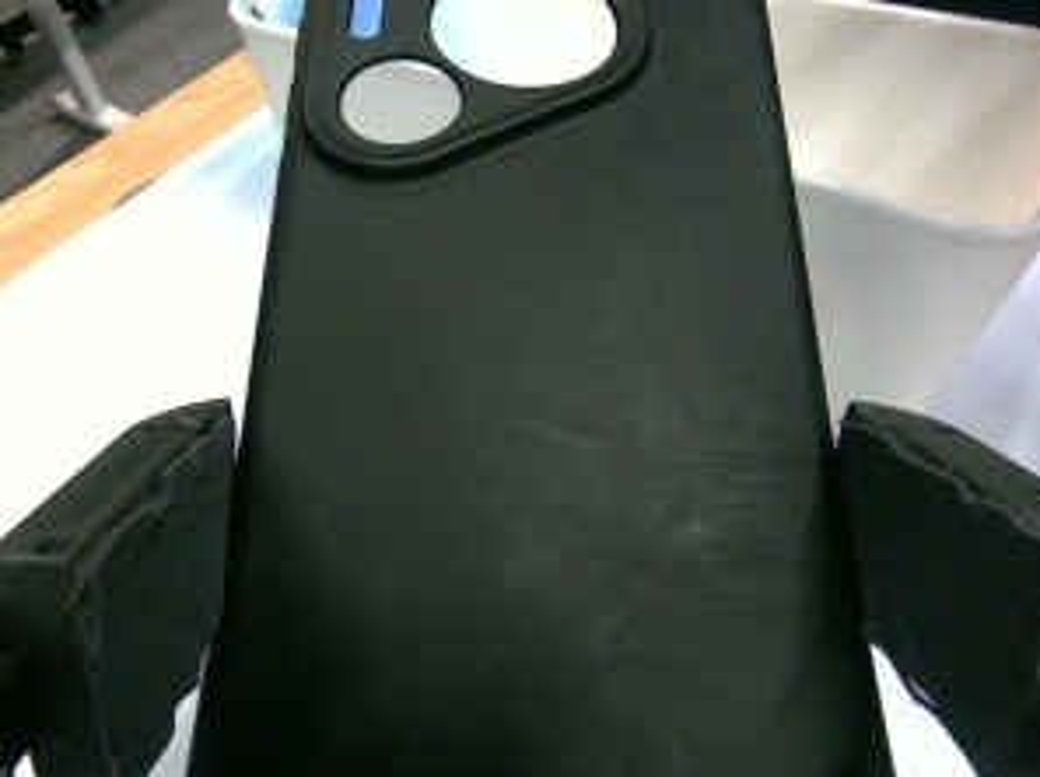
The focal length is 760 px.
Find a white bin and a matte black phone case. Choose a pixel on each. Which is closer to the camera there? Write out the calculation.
White bin: pixel (950, 131), depth ≈ 24.5 cm
Matte black phone case: pixel (541, 652), depth ≈ 8.0 cm
Comparison: 8.0 < 24.5
Answer: matte black phone case
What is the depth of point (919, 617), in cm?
7.6
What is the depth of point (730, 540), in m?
0.084
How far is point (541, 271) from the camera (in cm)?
9.5
